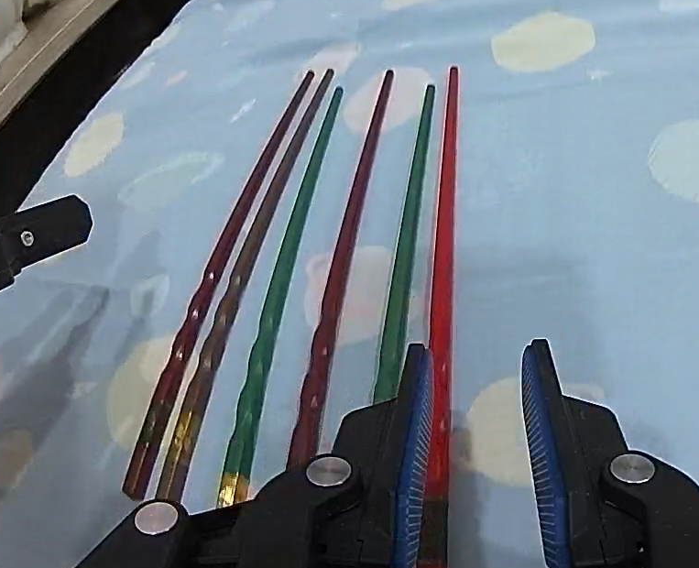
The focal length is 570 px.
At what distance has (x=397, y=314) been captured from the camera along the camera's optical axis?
193 mm

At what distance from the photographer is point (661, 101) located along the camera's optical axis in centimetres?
20.0

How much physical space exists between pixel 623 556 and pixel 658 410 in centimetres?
9.1

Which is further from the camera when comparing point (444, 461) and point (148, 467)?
point (148, 467)

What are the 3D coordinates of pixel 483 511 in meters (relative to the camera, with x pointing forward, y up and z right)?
(0.145, -0.064, 0.034)

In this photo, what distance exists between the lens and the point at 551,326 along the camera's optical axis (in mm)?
168

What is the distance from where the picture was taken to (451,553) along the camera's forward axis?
142mm

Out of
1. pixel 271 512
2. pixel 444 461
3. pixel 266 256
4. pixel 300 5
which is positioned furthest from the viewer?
pixel 300 5

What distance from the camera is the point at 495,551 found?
138 mm

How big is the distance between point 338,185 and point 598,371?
13.9 cm

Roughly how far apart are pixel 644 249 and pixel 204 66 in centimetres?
33.3

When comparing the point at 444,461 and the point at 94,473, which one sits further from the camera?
the point at 94,473

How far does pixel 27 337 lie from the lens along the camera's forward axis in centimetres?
28.4

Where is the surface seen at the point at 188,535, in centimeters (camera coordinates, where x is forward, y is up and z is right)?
(7.4, -3.6, -2.4)

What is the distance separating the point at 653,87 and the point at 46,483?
0.318m

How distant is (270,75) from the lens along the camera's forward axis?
334 mm

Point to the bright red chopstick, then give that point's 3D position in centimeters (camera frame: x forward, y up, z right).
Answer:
[444,231], at (20.7, 1.9, 3.5)

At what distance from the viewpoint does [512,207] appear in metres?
0.201
